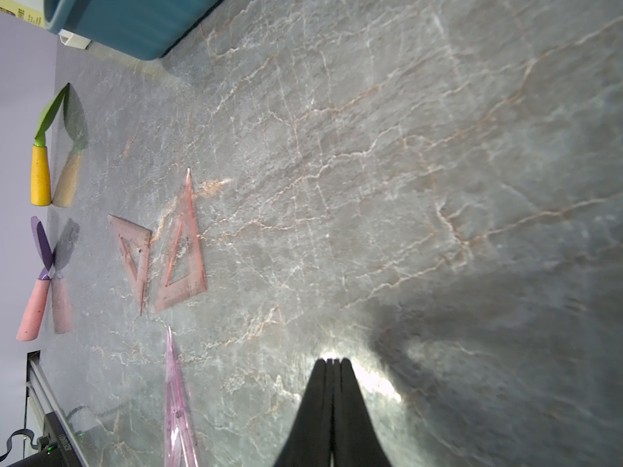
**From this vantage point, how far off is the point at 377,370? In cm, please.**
10.5 cm

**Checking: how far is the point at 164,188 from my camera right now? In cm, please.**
22.5 cm

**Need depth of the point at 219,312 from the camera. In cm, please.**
17.3 cm

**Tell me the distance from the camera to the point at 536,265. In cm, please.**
7.4 cm

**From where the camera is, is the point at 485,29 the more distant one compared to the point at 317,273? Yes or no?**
no

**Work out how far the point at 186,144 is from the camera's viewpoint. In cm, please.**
20.5 cm

